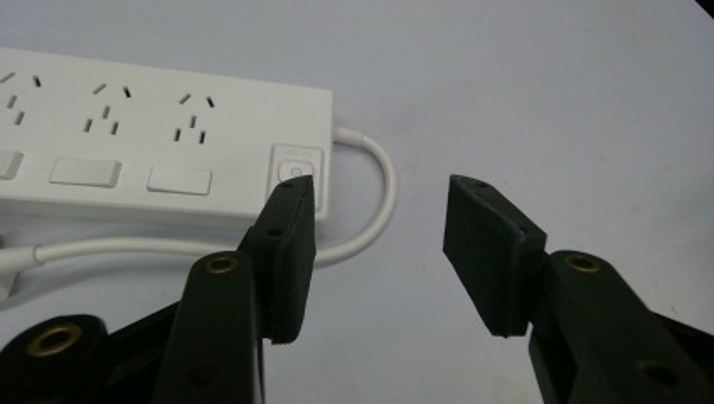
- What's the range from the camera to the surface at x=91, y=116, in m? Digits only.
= 0.190
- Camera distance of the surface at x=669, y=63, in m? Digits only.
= 0.334
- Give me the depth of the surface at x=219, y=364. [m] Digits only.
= 0.052
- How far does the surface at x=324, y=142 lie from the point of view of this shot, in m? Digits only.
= 0.208
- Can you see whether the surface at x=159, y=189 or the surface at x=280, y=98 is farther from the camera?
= surface at x=280, y=98
